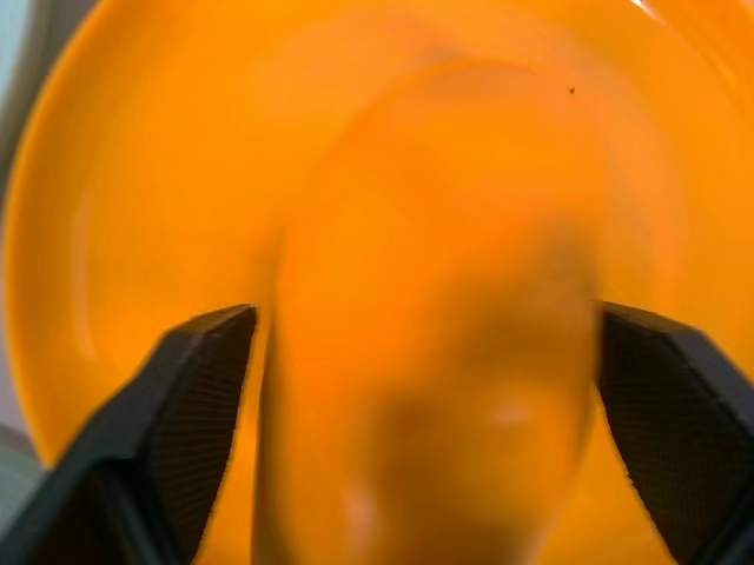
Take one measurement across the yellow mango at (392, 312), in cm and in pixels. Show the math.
Physical size ~ 5.5 cm
Opposite edges: (275, 306), (595, 325)
Size in the image = sqrt((595 - 275)**2 + (325 - 306)**2) = 321 px
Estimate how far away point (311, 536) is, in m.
0.072
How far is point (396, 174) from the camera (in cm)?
7.4
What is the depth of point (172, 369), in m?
0.067
